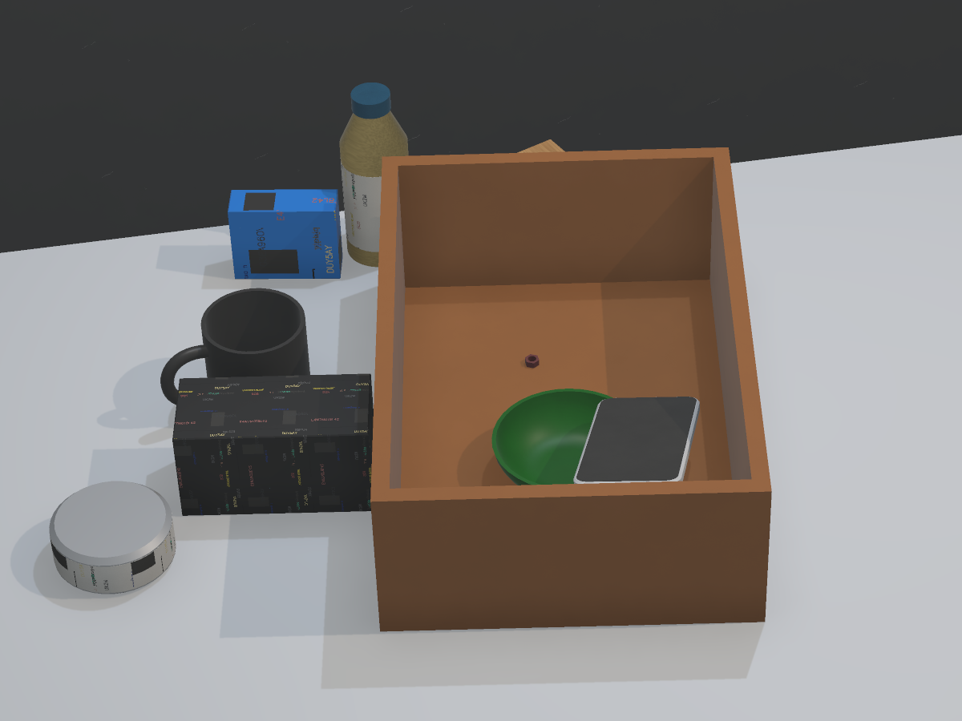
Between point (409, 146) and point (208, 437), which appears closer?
point (208, 437)

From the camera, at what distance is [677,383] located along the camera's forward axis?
209.6 centimetres

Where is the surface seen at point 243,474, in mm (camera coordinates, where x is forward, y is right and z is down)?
(1980, -166, 80)

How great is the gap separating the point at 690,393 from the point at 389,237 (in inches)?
9.89

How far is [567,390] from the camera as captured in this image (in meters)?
2.044

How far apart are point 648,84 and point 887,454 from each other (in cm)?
69.8

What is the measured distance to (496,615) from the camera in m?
1.904

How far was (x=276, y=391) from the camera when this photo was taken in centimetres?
199.4

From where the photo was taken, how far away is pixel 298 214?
85.32 inches

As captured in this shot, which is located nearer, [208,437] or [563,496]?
[563,496]

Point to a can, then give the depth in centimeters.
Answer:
(112, 537), 194.0 centimeters

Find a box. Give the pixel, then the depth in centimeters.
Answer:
[285,234], 218.0 centimeters

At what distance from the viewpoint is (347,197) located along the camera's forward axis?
7.180ft

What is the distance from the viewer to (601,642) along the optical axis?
1899 millimetres

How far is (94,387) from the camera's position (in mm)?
2116

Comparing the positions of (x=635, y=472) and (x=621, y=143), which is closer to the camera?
(x=635, y=472)

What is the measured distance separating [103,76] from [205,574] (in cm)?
71.5

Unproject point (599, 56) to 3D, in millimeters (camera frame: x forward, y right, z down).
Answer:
(2607, 109, -280)

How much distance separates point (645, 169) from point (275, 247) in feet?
0.970
